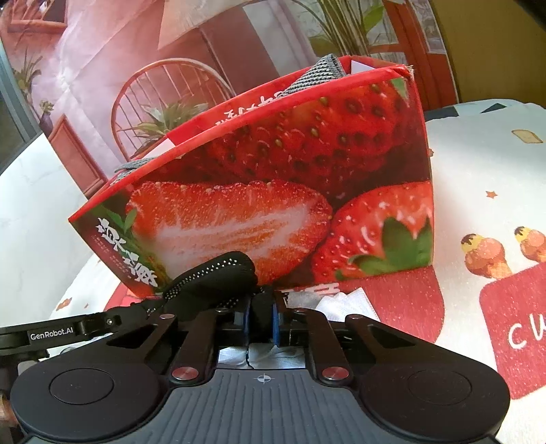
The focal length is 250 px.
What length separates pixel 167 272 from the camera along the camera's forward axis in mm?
217

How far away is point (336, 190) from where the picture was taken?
126 millimetres

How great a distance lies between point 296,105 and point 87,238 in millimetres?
235

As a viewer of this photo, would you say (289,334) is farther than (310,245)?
No

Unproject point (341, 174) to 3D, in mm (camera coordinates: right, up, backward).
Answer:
(40, 32, -119)

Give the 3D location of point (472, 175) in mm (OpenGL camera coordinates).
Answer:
(209, 63, -182)

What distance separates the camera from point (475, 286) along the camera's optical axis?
0.117 m

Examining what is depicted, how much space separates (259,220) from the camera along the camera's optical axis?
5.96 inches

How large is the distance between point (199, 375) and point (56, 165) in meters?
1.265

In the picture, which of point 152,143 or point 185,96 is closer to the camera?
point 185,96

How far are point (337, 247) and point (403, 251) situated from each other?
44mm

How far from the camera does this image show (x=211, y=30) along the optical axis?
41.5 centimetres

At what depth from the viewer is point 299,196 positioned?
0.134 meters

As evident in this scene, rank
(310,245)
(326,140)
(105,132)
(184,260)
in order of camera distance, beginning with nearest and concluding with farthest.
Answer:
(326,140) → (310,245) → (184,260) → (105,132)

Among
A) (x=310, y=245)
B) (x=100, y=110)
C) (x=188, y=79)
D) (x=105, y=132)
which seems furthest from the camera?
(x=105, y=132)

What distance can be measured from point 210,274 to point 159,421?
0.331 feet

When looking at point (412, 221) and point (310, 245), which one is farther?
point (310, 245)

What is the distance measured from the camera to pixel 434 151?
238 mm

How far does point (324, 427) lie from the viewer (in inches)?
1.54

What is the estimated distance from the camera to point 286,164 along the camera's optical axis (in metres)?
0.123

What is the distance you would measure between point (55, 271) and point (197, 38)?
3.775 ft

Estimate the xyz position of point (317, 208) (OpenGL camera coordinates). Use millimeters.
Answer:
(30, 17, -136)

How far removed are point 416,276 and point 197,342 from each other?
146mm
